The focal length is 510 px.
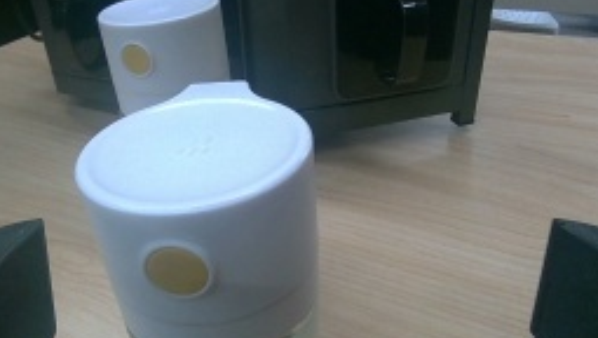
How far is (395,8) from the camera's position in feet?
1.040

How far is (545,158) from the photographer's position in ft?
1.191

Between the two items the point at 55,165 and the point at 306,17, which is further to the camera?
the point at 55,165

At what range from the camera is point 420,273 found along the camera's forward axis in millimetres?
274

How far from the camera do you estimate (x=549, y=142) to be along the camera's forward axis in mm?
381

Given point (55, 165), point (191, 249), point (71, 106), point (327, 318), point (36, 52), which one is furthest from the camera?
point (36, 52)

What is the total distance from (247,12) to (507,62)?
298mm

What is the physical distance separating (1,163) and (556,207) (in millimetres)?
413

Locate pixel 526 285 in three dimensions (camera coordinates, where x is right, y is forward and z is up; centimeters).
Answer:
(11.3, 26.3, -5.8)

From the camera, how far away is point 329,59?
0.337 metres

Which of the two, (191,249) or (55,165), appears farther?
(55,165)

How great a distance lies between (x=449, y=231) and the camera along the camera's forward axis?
0.302 m

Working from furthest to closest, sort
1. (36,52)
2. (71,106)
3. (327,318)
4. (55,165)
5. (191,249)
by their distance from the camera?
(36,52)
(71,106)
(55,165)
(327,318)
(191,249)

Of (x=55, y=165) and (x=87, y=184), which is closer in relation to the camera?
(x=87, y=184)

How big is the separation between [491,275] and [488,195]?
74mm

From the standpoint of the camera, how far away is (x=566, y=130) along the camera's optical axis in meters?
0.395

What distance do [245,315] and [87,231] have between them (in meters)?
0.232

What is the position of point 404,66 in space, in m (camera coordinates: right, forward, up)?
(0.064, 0.330, 0.063)

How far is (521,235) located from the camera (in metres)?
0.296

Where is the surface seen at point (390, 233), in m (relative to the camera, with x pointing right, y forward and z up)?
(0.053, 0.303, -0.038)

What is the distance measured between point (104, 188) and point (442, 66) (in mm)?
294

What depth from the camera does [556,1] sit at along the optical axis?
1.617m

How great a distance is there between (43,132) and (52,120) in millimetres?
23
